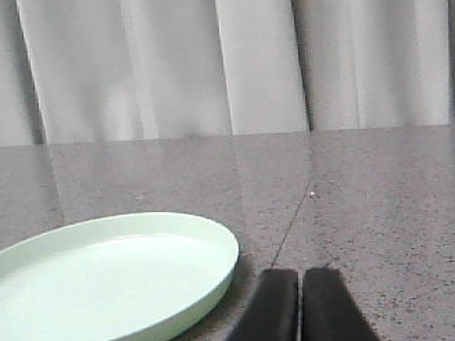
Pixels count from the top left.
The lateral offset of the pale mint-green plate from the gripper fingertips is 137 millimetres to the left.
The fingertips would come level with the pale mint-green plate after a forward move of 284 millimetres.
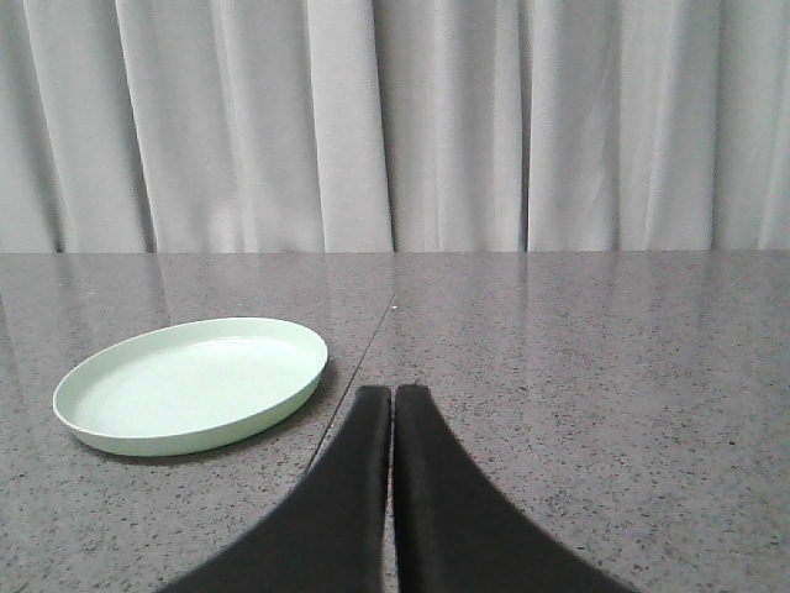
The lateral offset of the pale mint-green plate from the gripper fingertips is 138 millimetres to the left.
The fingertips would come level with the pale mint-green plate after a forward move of 289 millimetres.
